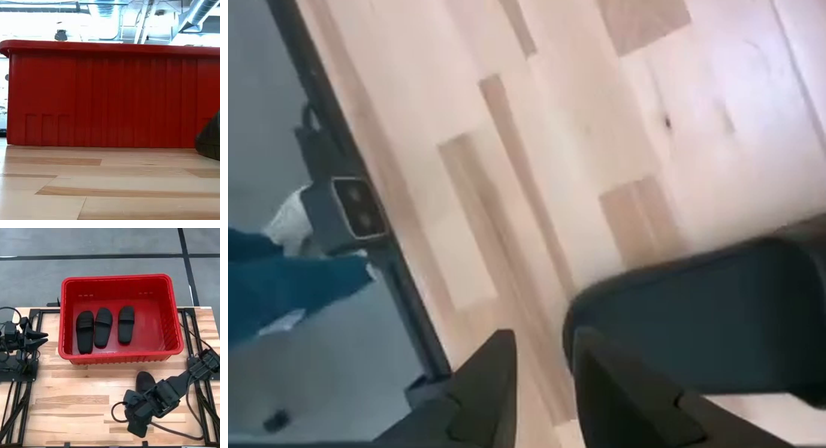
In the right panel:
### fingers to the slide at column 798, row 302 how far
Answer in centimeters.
~21.3 cm

